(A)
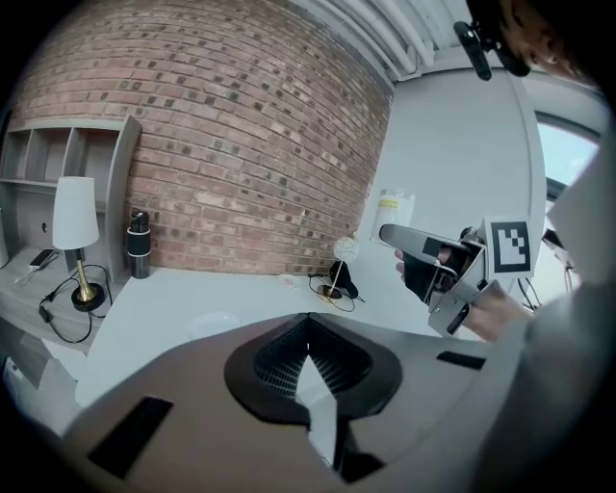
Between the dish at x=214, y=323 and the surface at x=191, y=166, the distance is 60.2 cm.
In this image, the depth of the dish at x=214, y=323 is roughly 38.5 cm.
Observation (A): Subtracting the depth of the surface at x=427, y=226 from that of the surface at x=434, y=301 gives -63.2 cm.
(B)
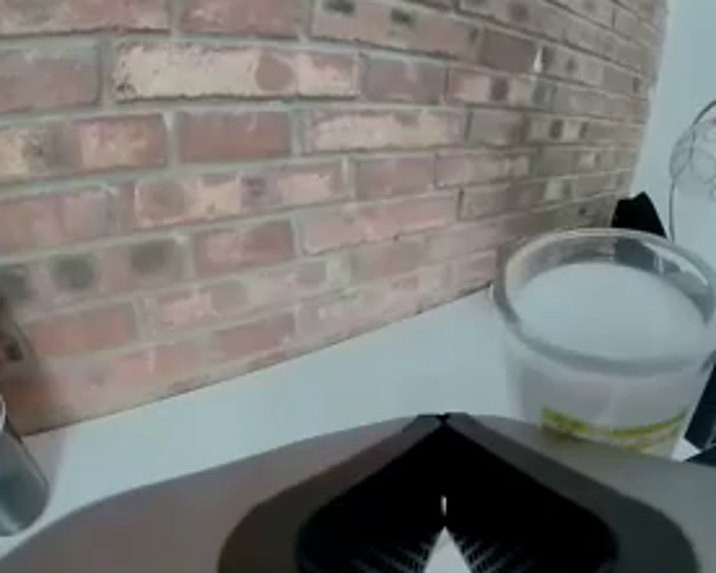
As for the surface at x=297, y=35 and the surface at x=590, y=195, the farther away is the surface at x=590, y=195.
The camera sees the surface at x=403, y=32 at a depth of 38.1 cm.
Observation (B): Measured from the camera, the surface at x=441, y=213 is 54.7 cm away.
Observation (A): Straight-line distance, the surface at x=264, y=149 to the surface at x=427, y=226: 104.7 cm.
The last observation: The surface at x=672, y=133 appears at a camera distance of 74.0 cm.
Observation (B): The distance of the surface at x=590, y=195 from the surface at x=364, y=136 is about 61.6 cm.
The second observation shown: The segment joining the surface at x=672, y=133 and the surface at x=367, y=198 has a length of 86.9 cm.
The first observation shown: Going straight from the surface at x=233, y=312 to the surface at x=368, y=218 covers 108.7 cm.
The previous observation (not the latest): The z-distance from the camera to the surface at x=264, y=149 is 59.7 cm.
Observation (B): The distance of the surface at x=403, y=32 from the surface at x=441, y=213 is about 25.6 cm.
